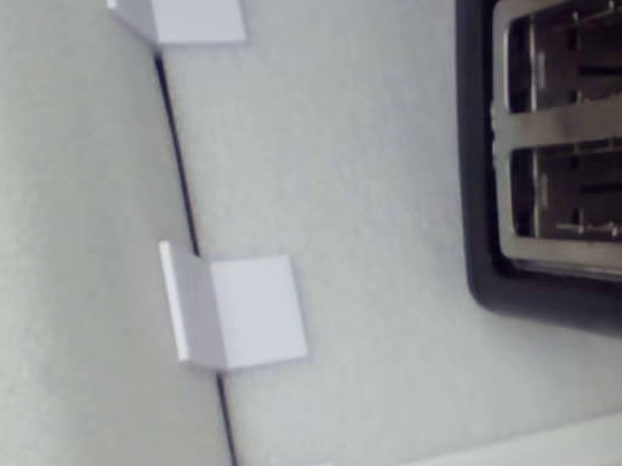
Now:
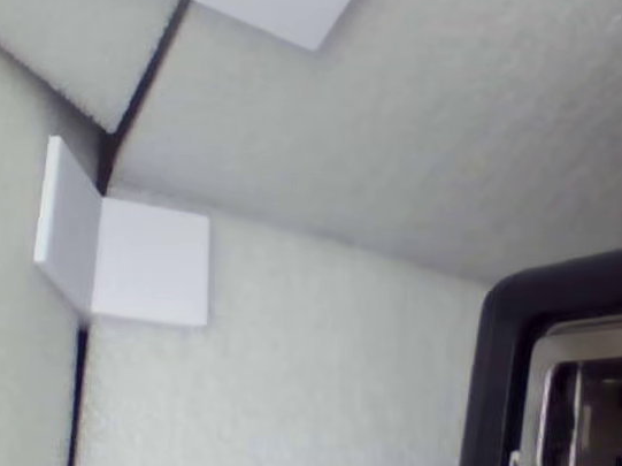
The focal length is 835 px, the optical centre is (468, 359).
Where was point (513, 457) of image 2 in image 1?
[491, 108]
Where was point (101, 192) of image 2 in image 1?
out of view
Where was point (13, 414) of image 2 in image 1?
[132, 128]
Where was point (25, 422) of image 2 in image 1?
[142, 133]
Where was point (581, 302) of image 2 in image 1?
out of view
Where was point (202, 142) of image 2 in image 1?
out of view
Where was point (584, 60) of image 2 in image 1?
out of view
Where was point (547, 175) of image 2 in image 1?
out of view
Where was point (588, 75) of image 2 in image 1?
out of view
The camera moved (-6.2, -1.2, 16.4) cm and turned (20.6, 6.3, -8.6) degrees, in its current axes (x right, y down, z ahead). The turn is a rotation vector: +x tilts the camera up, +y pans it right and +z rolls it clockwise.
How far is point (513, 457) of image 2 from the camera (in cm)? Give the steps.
Same point in image 1: (491, 108)
Lens distortion: small
With the camera's turn undone = (491, 108) rotated by (-20.6, -6.3, 8.6) degrees = (413, 414)
Parallax in x = 413 - 513 = -100 px
Pixels from centre = 413 - 468 = -55 px
Depth = (focal length * move right - pixels from centre * move ahead) / parallax = (835 * (-6.2) - (-55) * 16.4) / (-100) = (-5177 - (-902)) / (-100) = -4275 / (-100) = 42.8 cm
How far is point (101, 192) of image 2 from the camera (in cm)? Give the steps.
Same point in image 1: out of view, so can't triangulate
Depth by eye: about 52.9 cm
